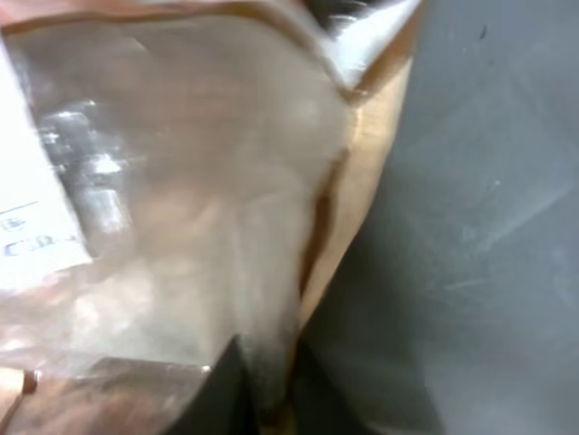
- camera-nearest of the point at (x=526, y=416) and the point at (x=234, y=378): The point at (x=234, y=378)
- larger camera distance the point at (x=555, y=88) or the point at (x=309, y=370): The point at (x=555, y=88)
- more distant: the point at (x=574, y=202) or the point at (x=305, y=389): The point at (x=574, y=202)
- direct distance the point at (x=305, y=389)–the point at (x=309, y=370): 7 millimeters
- the point at (x=235, y=399) range from camera: 65 millimeters
